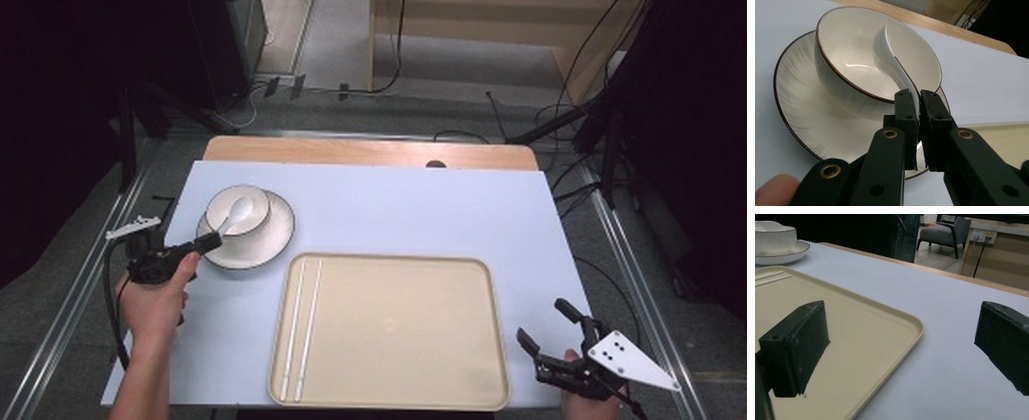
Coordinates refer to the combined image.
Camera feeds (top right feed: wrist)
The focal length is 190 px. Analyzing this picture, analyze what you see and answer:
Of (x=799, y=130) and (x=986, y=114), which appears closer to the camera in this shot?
(x=799, y=130)

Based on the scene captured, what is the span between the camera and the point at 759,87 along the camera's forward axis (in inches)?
6.65

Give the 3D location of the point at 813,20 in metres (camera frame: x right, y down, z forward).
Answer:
(-0.104, -0.110, 0.248)

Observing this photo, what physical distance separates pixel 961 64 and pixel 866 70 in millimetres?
224

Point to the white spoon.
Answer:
(896, 60)

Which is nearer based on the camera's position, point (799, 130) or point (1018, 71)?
point (799, 130)

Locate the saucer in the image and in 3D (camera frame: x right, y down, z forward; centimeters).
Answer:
(796,111), at (-8.0, 0.8, 15.7)

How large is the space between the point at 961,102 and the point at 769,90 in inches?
9.97

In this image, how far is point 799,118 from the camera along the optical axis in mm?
154

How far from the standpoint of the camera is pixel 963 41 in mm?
449

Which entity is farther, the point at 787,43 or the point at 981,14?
the point at 981,14

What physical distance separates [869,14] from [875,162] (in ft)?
0.552

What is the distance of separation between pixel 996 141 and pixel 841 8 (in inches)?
10.45

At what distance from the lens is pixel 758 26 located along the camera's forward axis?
20.5 centimetres

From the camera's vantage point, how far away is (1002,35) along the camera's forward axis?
1276 mm

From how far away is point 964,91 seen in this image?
31.8 cm

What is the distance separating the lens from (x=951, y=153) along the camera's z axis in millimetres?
69

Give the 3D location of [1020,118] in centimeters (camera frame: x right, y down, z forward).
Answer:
(25.2, 3.1, 35.3)

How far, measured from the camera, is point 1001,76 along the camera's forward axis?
0.430 m

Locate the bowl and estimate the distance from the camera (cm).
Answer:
(844, 64), 20.9 cm
